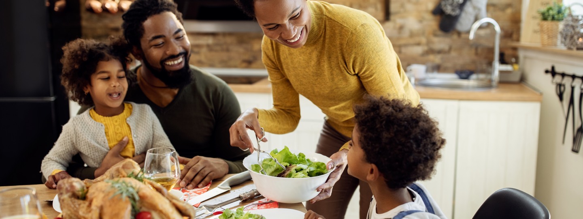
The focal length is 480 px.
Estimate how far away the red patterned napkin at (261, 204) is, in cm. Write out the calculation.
Opposite edges: (244, 206), (278, 204)
Actual size ≈ 8.6 cm
Size in the image = √((278 − 244)² + (206 − 204)²) = 34 px
Distance from the camera = focal length × actual size ÷ size in the image = 480 × 8.6 ÷ 34 = 121.4 cm
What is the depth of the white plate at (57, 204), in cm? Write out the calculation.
Opposite edges: (56, 194), (60, 213)
Actual size ≈ 4.7 cm
Size in the image = √((60 − 56)² + (213 − 194)²) = 19 px
Distance from the camera = focal length × actual size ÷ size in the image = 480 × 4.7 ÷ 19 = 118.7 cm
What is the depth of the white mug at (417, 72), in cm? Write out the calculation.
Opposite edges: (406, 69), (426, 69)
Actual size ≈ 12.8 cm
Size in the image = 426 − 406 = 20 px
Distance from the camera = focal length × actual size ÷ size in the image = 480 × 12.8 ÷ 20 = 307.2 cm
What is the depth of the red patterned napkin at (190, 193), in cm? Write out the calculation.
Opposite edges: (173, 188), (211, 184)
Actual size ≈ 10.9 cm
Size in the image = √((211 − 173)² + (188 − 184)²) = 38 px
Distance from the camera = focal length × actual size ÷ size in the image = 480 × 10.9 ÷ 38 = 137.7 cm
